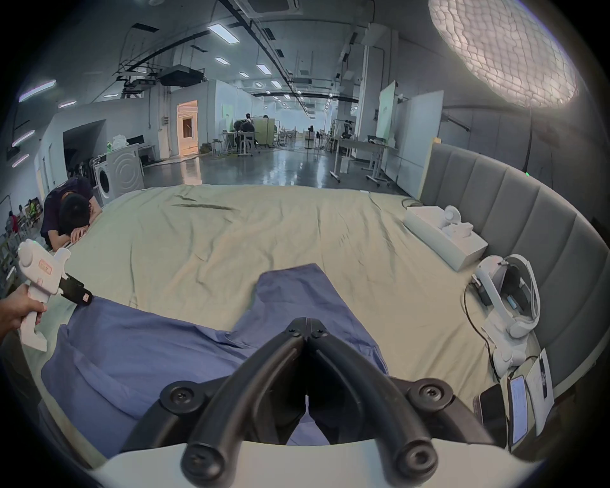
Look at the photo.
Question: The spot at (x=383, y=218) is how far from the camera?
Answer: about 63.7 cm

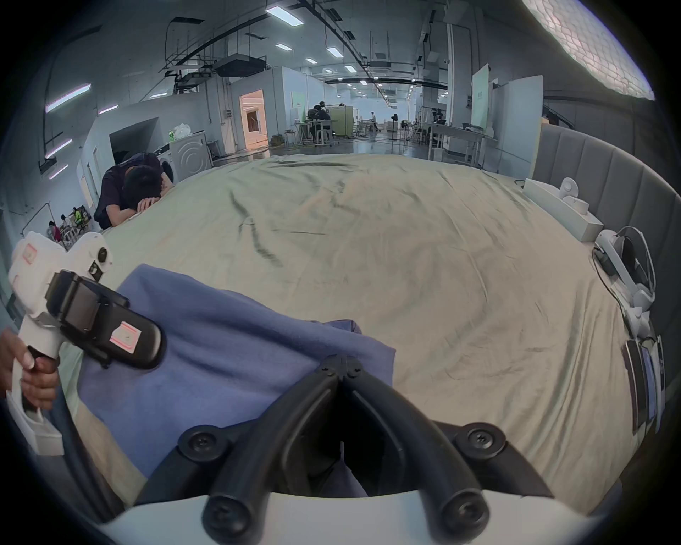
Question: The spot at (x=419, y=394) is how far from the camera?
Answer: about 11.5 cm

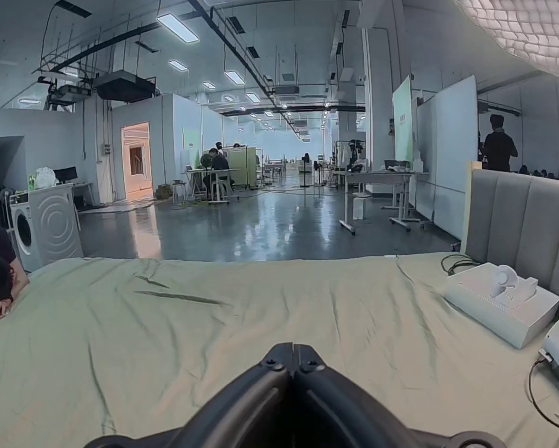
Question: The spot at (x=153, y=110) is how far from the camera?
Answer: about 665.1 cm

